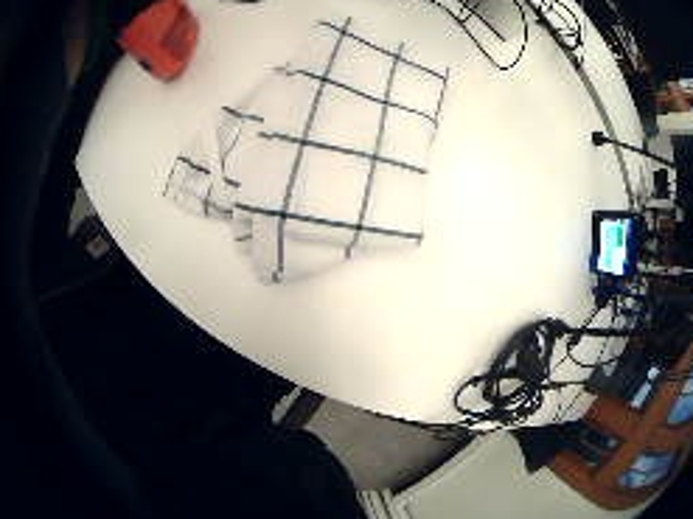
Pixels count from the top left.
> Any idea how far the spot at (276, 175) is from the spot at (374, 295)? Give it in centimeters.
Just about 13.3 centimetres.
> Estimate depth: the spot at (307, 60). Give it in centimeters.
It's roughly 13.6 centimetres from the lens.
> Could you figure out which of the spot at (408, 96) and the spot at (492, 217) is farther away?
The spot at (492, 217) sits farther back.
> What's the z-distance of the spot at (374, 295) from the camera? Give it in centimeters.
Roughly 19.6 centimetres.
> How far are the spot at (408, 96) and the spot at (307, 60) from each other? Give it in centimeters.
Around 10.0 centimetres, point to point.
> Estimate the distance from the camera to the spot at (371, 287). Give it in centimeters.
19.4 centimetres, roughly.
